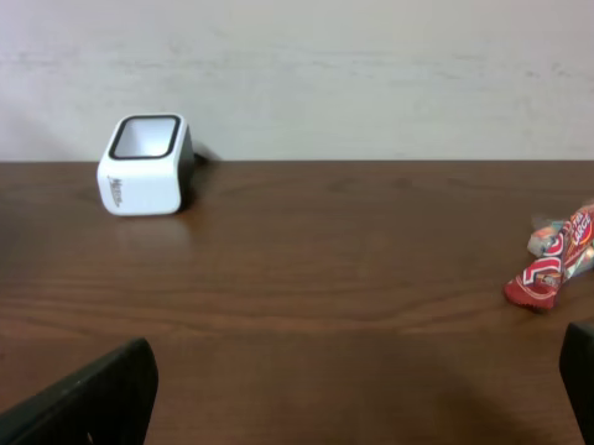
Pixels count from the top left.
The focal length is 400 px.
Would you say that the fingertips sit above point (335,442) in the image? Yes
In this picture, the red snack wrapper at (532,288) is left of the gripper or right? Right
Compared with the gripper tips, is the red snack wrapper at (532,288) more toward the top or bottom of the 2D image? Top
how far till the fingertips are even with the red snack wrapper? 210mm
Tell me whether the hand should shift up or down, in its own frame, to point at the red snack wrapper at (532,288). Down
